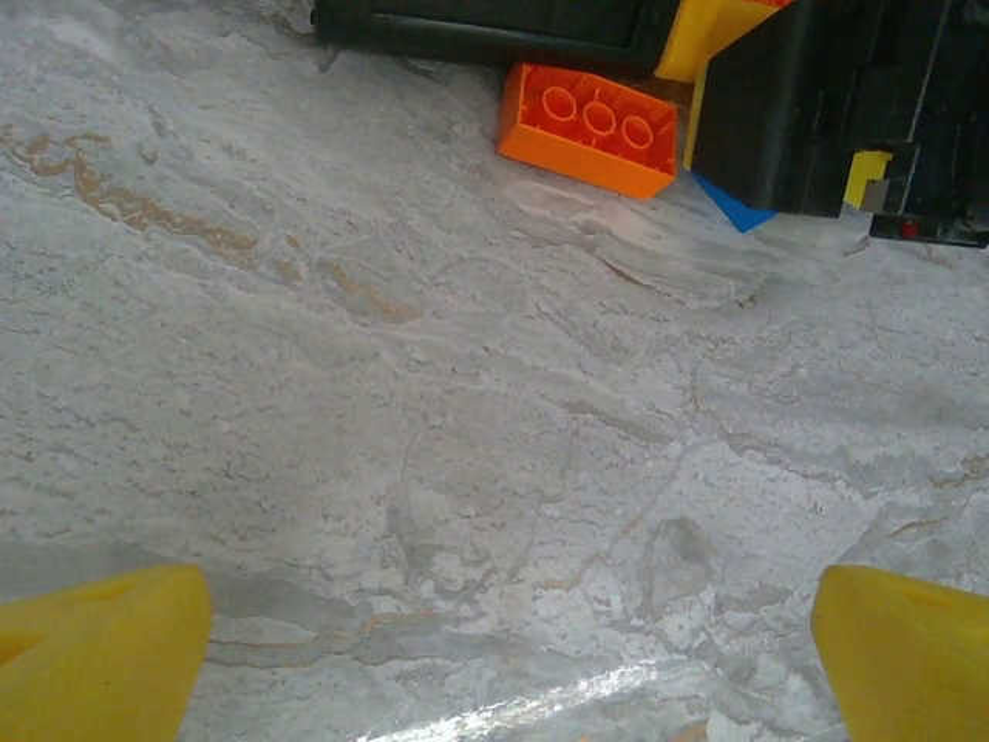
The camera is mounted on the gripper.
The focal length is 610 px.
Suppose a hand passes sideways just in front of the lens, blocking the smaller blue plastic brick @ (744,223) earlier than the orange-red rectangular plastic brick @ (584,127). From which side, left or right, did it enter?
Right.
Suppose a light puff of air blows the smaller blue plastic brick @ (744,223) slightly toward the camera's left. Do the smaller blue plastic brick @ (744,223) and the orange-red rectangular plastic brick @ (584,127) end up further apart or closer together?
Closer together.
